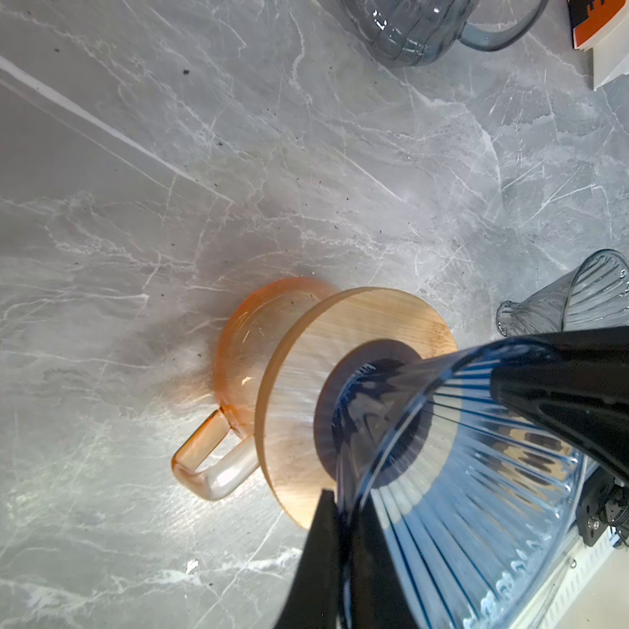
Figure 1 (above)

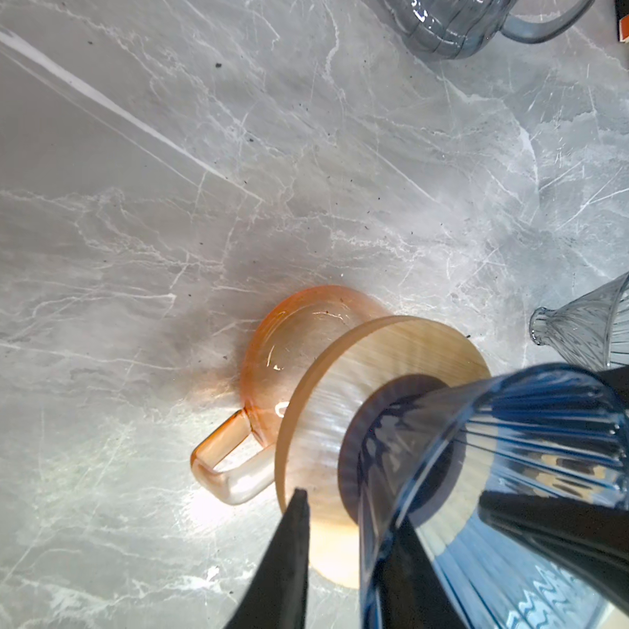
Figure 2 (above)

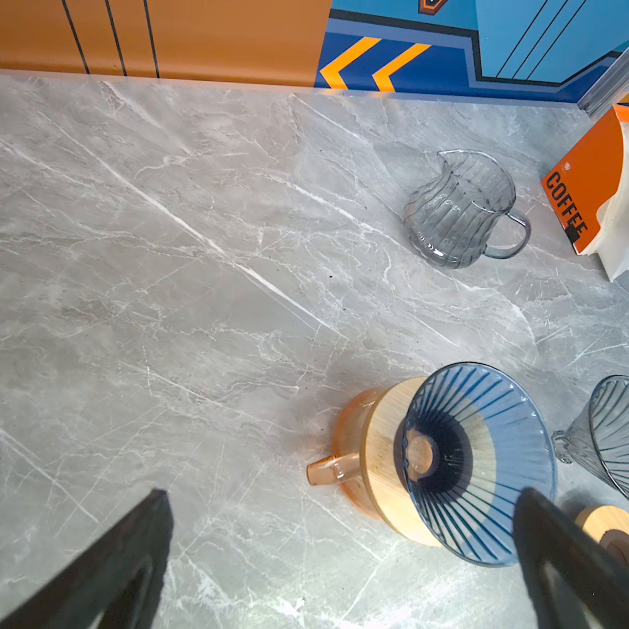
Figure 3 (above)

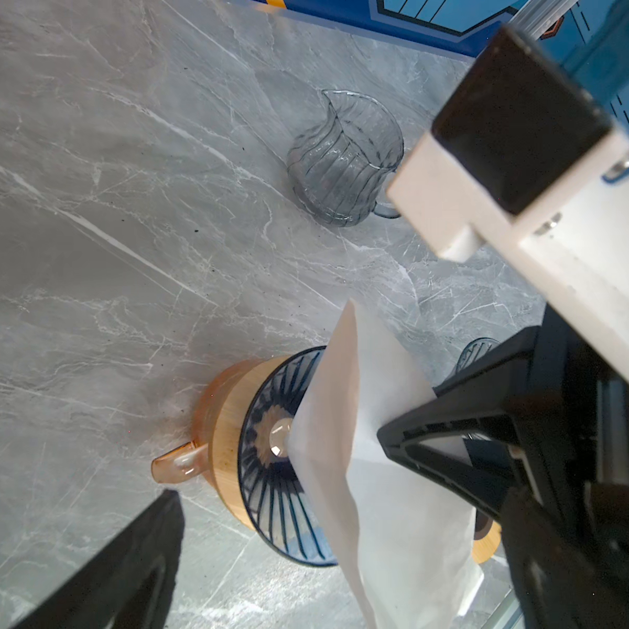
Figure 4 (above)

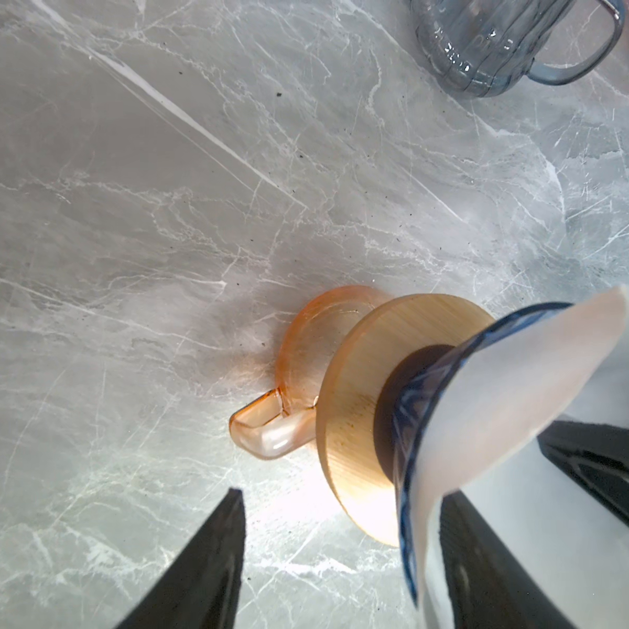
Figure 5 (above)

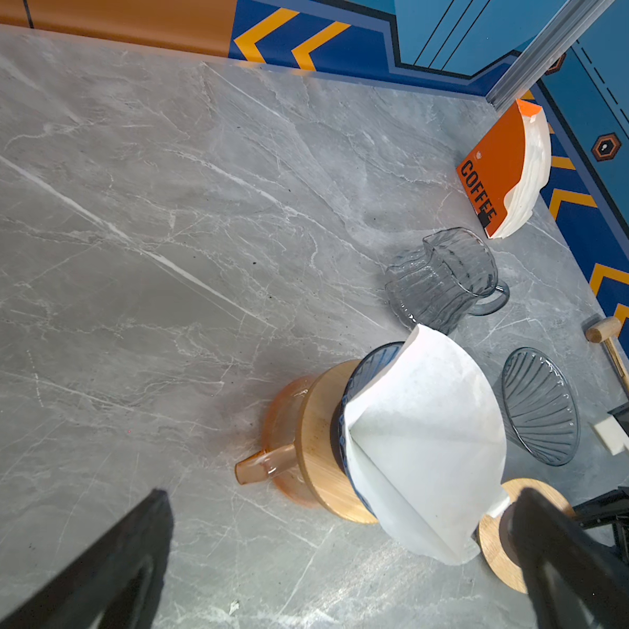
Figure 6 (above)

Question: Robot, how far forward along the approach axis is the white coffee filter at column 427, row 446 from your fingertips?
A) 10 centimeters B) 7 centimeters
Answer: A)

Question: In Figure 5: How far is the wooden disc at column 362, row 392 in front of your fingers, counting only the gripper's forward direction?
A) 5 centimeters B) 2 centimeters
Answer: A)

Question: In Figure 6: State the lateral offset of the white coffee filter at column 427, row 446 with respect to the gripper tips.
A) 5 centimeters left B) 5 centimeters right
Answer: B)

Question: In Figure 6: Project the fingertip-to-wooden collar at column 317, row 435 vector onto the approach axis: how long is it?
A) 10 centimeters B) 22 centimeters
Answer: A)

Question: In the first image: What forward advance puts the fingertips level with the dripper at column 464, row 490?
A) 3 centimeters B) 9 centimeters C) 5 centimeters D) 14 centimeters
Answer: A)

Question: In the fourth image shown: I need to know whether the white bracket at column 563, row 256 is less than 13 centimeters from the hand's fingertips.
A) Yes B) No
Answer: A)

